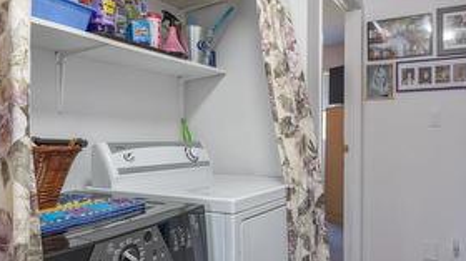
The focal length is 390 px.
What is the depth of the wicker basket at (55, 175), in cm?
110.6
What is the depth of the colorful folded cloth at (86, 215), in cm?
104.6
